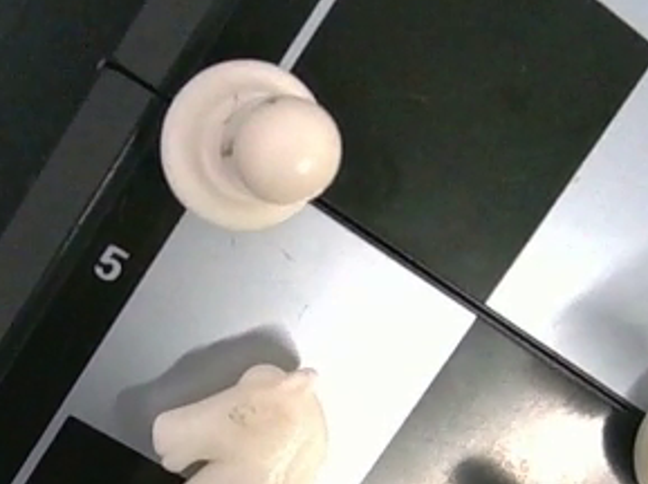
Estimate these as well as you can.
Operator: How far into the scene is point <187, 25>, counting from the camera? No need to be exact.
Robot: 0.08 m
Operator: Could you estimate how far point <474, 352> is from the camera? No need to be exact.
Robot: 0.10 m
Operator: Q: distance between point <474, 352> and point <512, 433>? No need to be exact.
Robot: 0.01 m
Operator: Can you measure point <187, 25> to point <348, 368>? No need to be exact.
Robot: 0.04 m
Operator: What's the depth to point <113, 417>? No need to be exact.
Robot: 0.09 m
